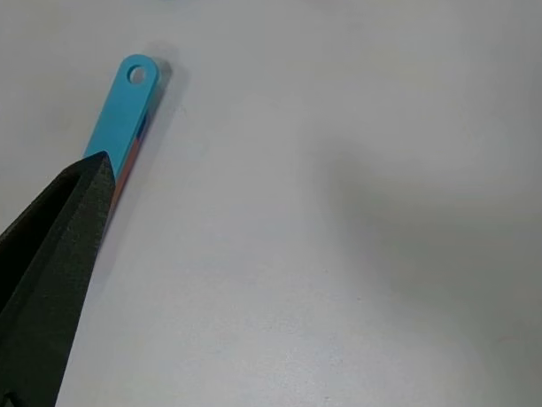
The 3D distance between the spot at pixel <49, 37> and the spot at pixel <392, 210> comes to 20 cm.
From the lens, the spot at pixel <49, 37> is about 30 cm away.
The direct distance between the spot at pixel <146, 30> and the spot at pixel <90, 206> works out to 20 cm.
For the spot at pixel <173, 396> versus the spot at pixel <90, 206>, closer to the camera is the spot at pixel <90, 206>.
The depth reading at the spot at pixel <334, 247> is 25 cm.
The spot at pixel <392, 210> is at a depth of 25 cm.
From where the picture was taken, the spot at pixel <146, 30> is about 29 cm away.
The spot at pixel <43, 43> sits 30 cm from the camera.
